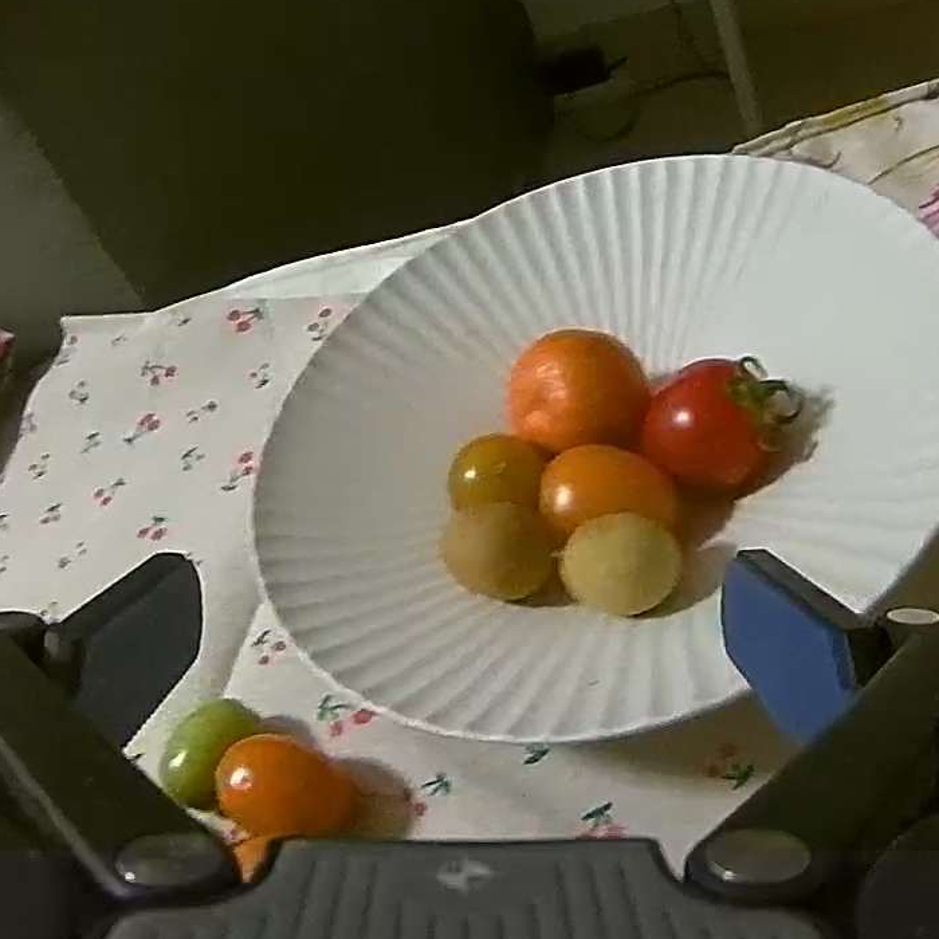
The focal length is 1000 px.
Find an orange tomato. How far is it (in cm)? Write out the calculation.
Pixel: (576, 388)
Edge pixels: (507, 391), (648, 391)
Span in pixels = 648 − 507 = 141 px
Actual span ≈ 4.1 cm
Distance from the camera = focal length × actual span ÷ span in pixels = 1000 × 4.1 ÷ 141 = 29.1 cm
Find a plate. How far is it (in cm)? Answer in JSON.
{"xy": [792, 267], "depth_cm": 29.6}
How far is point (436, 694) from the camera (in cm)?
22.1
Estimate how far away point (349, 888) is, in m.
0.05
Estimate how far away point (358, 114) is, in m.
0.70
